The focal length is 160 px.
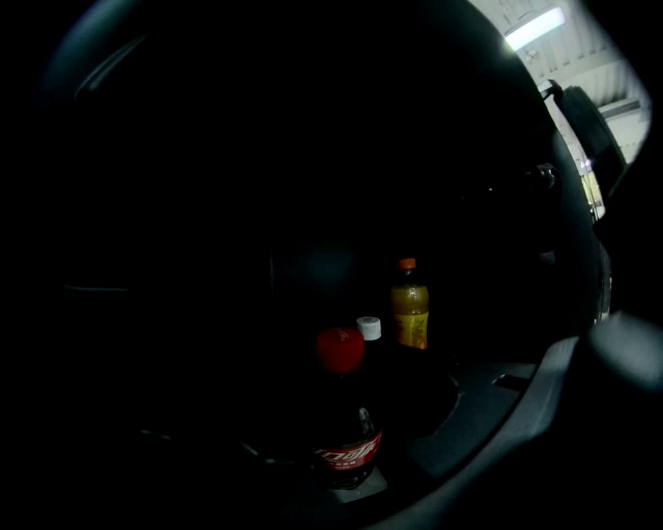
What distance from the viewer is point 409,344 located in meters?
0.214

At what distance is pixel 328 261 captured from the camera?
0.288m

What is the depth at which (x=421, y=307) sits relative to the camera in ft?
0.713

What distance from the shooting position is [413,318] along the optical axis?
215 mm

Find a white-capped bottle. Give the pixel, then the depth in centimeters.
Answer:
(370,327), 16.8 centimeters

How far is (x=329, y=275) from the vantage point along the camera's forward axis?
287 mm

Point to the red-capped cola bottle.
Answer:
(343, 414)

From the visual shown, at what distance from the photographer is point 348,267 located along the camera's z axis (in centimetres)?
29.5

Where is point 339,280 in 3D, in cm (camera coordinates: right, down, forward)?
(1.1, 3.3, 29.1)

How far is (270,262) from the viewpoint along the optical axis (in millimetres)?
265

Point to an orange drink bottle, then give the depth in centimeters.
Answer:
(409, 312), 21.9 centimeters

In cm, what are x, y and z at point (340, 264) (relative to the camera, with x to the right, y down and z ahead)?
(1.3, 0.4, 29.2)

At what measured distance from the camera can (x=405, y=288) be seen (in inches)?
8.93
